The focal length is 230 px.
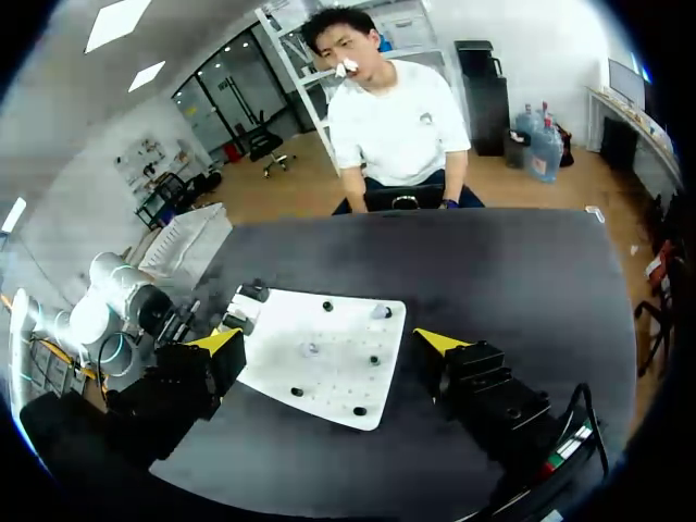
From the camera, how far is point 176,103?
299.0 centimetres

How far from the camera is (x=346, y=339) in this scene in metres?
0.27

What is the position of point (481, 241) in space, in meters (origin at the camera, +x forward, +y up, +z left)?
(0.285, 0.017, -0.210)

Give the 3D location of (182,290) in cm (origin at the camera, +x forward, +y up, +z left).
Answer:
(50.1, -9.8, 40.0)

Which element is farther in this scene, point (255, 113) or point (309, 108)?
point (255, 113)

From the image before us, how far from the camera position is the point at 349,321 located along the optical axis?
28.3 centimetres

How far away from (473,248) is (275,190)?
2.40 m

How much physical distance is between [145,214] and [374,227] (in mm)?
3930

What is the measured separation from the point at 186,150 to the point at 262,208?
9.572 feet

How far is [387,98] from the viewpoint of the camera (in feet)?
2.04

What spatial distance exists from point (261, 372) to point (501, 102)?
2.12 metres

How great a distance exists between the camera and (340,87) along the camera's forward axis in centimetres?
65.8

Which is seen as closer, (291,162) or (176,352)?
(176,352)

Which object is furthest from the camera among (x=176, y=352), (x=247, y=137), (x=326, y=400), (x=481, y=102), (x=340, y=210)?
(x=247, y=137)

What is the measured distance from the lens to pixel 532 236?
24.9cm

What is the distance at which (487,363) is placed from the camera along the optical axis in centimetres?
6.4

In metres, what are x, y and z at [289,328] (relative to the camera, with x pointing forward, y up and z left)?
(0.306, -0.105, 0.063)

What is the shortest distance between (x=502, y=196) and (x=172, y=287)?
181.5 cm

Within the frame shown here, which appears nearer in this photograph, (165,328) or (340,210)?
(165,328)

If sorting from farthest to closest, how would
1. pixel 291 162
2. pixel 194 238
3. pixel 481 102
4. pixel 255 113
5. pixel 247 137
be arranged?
pixel 247 137 > pixel 255 113 > pixel 291 162 > pixel 481 102 > pixel 194 238

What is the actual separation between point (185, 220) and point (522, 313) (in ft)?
2.98

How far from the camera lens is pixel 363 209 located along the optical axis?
0.82m

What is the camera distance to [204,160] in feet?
12.93
